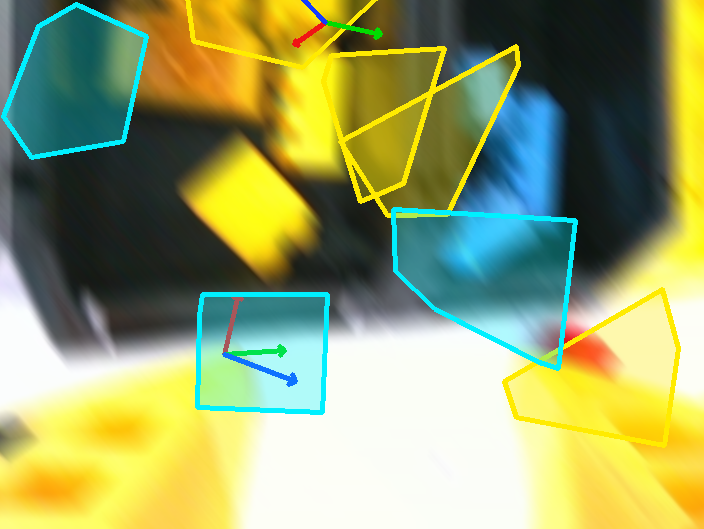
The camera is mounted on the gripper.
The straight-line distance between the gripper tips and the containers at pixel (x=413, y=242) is 0.077 meters.
